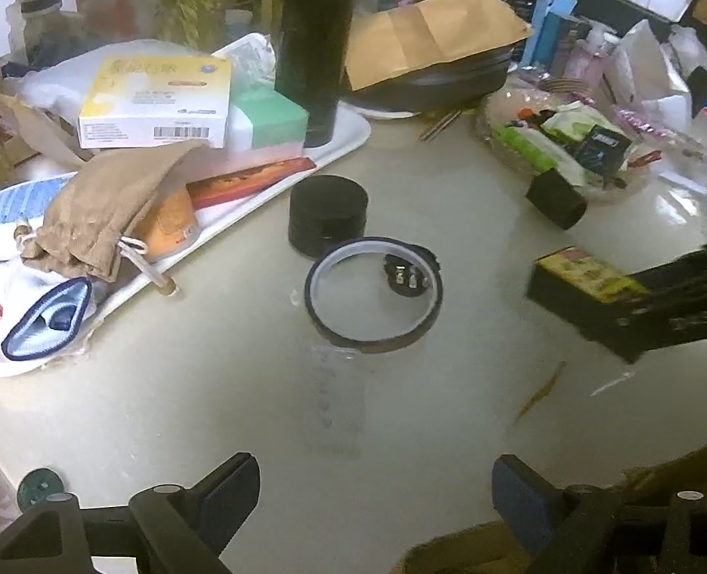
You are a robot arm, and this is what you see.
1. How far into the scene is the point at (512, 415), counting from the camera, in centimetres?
It's about 29.1 cm away.
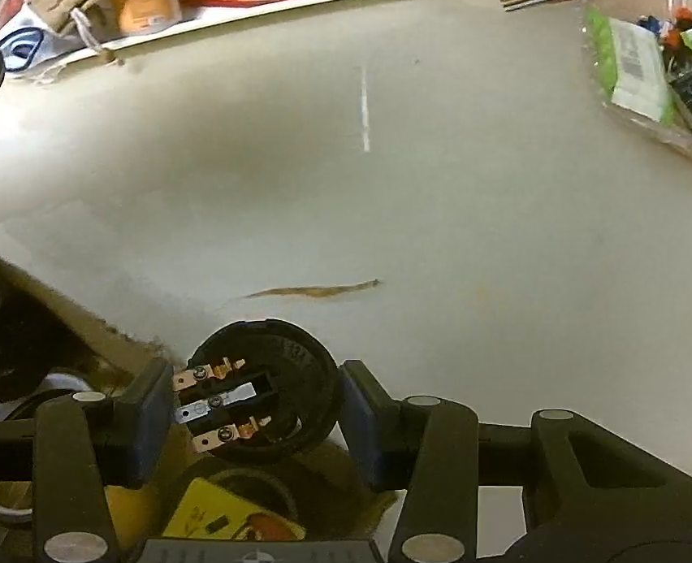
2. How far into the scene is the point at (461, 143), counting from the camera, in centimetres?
It's about 40.4 cm away.
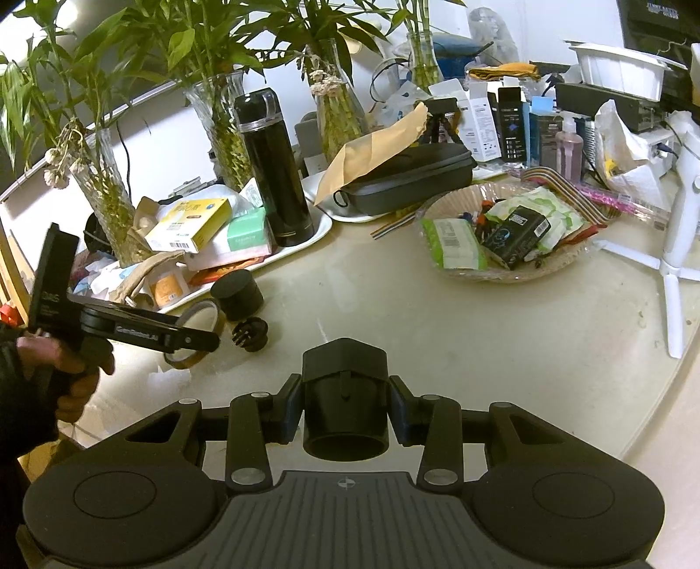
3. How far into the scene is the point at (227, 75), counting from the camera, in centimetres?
It's about 41.1 cm away.
